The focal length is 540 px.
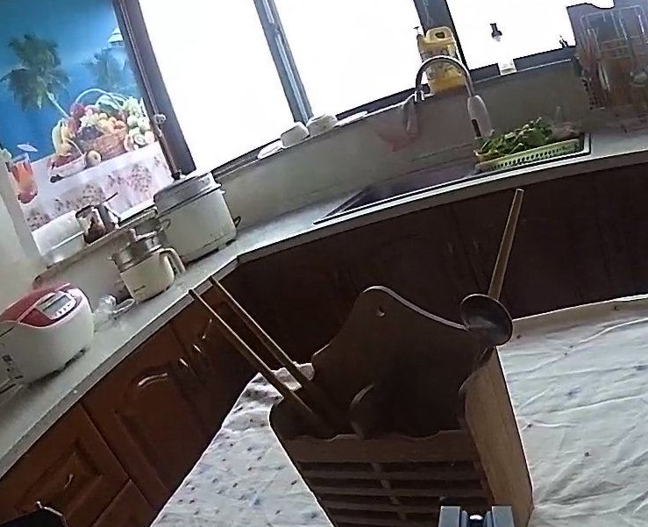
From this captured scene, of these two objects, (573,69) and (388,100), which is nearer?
(573,69)

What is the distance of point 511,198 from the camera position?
1285mm

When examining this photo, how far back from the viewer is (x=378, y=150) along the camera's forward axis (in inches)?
78.03

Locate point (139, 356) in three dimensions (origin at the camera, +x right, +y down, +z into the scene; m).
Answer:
(-0.483, 0.213, 1.329)

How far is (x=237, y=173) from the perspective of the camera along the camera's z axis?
233.3cm

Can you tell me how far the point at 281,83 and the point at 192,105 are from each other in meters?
0.502

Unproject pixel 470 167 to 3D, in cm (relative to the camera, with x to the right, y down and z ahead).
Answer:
(43.7, -30.5, 162.3)

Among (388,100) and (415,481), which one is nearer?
(415,481)

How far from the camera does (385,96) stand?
210.1cm

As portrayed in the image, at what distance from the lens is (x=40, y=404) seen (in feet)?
3.736

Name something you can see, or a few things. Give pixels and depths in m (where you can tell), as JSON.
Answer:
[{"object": "curved metal tap", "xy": [478, 116], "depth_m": 1.651}, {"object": "recessed sink", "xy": [402, 188]}, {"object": "wire dish rack", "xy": [624, 71]}]

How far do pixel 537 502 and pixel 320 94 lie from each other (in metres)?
2.115

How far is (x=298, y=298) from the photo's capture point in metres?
1.685

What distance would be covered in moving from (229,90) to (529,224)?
1.639 metres

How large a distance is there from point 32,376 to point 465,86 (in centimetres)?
159.4

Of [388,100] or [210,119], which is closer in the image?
[388,100]

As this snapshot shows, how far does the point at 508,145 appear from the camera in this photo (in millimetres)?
1435

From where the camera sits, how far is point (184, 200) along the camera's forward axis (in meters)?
1.994
